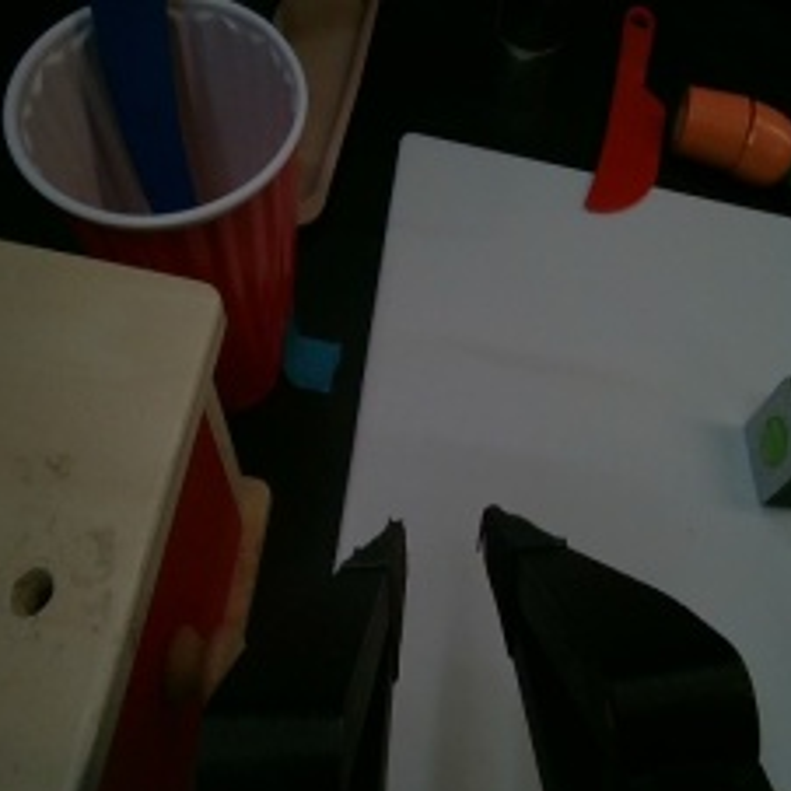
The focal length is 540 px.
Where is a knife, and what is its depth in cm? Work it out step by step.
Pixel: (635, 113)
Edges: (609, 108), (664, 119)
Span in the image = √((664 − 609)² + (119 − 108)²) = 56 px
Real span ≈ 3.8 cm
Depth = focal length × real span ÷ span in the image = 540 × 3.8 ÷ 56 = 36.6 cm
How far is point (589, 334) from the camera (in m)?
0.29
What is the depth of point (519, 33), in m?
0.34
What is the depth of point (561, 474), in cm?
25.6
